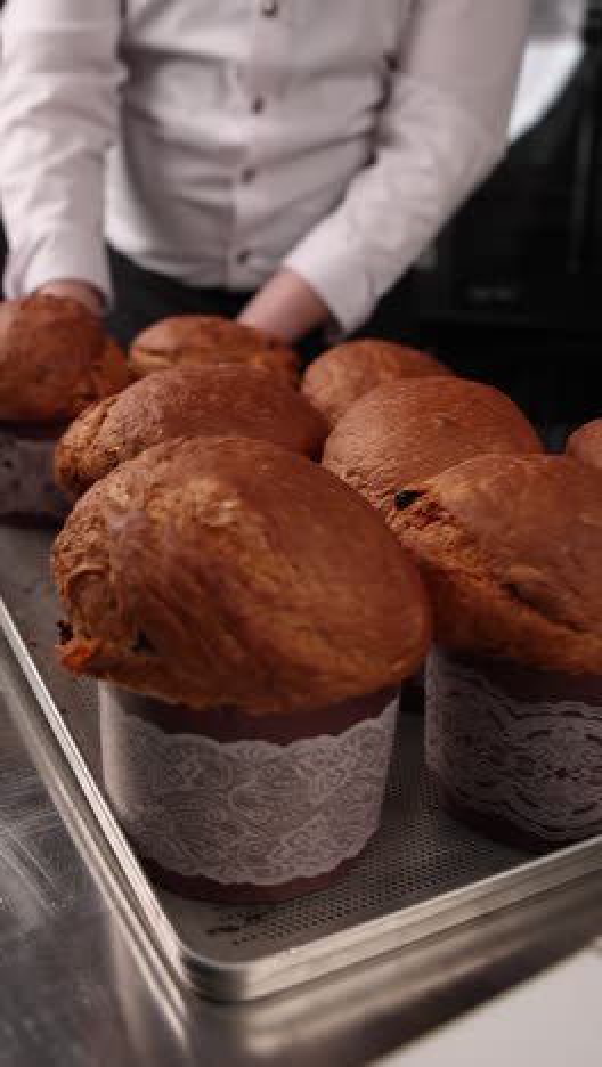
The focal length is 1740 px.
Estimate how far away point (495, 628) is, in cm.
78.6
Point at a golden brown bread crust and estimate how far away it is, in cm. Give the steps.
Pixel: (236, 580)
Endpoints: (53, 548), (427, 616)
Span in pixels = sqrt((427 - 53)^2 + (616 - 548)^2) = 380 px
Physical span ≈ 16.2 cm
Distance = focal length * physical span / span in pixels = 1740 * 16.2 / 380 = 74.2 cm
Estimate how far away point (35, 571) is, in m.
1.121
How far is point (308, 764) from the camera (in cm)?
75.8
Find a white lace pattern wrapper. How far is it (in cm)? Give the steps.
Pixel: (245, 796)
Endpoints: (106, 787), (381, 803)
Span in pixels = sqrt((381 - 106)^2 + (803 - 787)^2) = 275 px
Physical span ≈ 12.3 cm
Distance = focal length * physical span / span in pixels = 1740 * 12.3 / 275 = 77.8 cm
